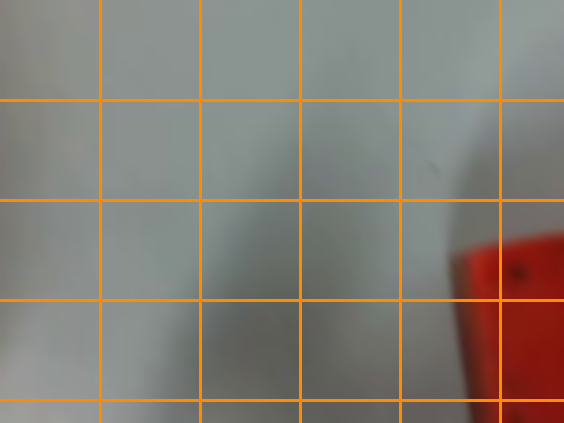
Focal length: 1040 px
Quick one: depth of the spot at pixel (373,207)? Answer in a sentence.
It's about 150 mm away.
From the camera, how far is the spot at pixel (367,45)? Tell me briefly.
152 mm or so.
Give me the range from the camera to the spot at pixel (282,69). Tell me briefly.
153 mm.
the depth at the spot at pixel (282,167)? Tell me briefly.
Roughly 152 mm.
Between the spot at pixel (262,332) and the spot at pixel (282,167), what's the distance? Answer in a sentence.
That's roughly 24 mm.
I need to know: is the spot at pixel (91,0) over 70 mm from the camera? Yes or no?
yes
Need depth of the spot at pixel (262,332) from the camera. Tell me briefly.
Somewhere near 150 mm.
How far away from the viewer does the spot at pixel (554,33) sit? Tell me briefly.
Estimated at 150 mm.
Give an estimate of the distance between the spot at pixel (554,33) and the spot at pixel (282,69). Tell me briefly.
About 39 mm apart.
